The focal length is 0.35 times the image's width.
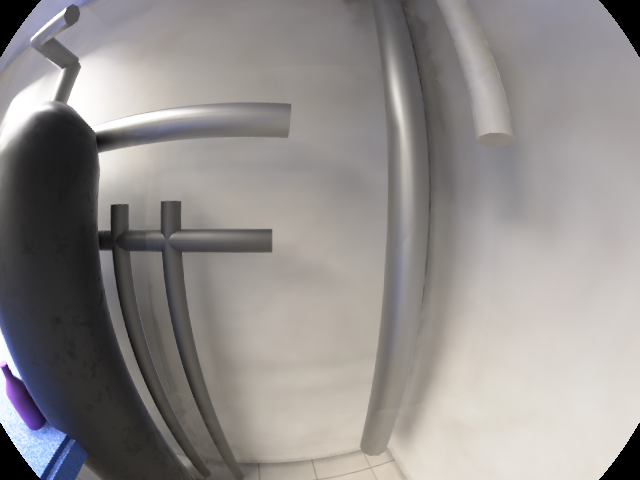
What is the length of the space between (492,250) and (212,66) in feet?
3.519

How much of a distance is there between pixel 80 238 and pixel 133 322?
0.289 m

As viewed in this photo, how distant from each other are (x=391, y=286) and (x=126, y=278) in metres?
0.712

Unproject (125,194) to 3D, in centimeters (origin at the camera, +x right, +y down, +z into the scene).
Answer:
(-65.0, -15.2, 53.0)

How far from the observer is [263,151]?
0.624 meters

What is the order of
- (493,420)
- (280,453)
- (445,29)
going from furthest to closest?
(280,453) → (445,29) → (493,420)

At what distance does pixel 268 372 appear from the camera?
27.58 inches

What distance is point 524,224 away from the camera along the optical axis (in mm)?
387

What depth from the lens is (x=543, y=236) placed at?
0.331 metres

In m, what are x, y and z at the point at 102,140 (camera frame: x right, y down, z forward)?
(-0.579, -0.265, 0.342)

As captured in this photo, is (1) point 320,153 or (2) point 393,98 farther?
(1) point 320,153

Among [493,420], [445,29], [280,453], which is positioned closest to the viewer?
[493,420]

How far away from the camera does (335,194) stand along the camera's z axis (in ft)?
2.254

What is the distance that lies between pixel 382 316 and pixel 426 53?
104.6 centimetres

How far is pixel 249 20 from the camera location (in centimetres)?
53.7

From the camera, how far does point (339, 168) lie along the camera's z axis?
681 mm

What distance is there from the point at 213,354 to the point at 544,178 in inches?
43.67

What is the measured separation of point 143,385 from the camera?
1.930 ft

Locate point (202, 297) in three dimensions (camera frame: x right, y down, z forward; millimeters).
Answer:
(-376, 184, 627)

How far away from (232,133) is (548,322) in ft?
2.870

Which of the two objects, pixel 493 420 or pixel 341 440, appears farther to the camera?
pixel 341 440

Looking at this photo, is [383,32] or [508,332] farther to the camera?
[383,32]

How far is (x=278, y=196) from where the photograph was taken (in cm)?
65.0
